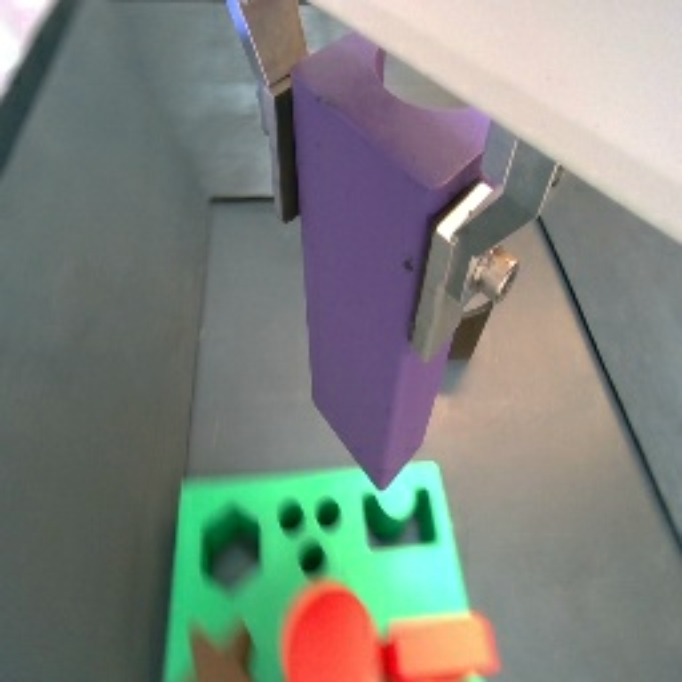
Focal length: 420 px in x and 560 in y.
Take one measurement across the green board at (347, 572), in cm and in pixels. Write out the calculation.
True size ~ 22.9 cm
Edge pixels: (175, 585), (459, 564)
Apparent size = sqrt((459 - 175)**2 + (585 - 564)**2) = 285 px
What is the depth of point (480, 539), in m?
0.41
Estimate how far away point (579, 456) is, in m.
0.46
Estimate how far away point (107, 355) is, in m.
0.38
